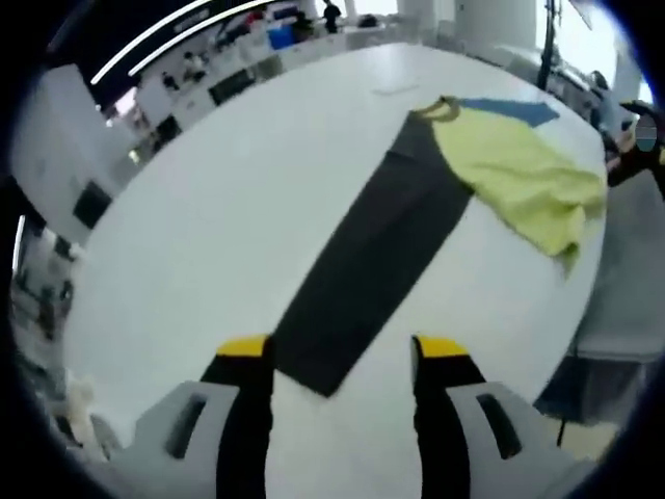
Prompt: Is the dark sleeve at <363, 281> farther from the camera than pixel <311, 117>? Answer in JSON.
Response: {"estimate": false}

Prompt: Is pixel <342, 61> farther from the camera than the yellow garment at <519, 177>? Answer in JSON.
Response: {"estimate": true}

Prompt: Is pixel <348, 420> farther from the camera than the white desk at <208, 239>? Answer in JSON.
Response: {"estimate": false}

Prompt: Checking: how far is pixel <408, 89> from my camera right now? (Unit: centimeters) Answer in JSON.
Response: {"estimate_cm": 44.9}

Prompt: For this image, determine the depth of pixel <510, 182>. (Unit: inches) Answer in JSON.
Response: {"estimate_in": 9.7}

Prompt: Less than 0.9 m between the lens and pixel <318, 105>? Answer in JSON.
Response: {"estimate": true}

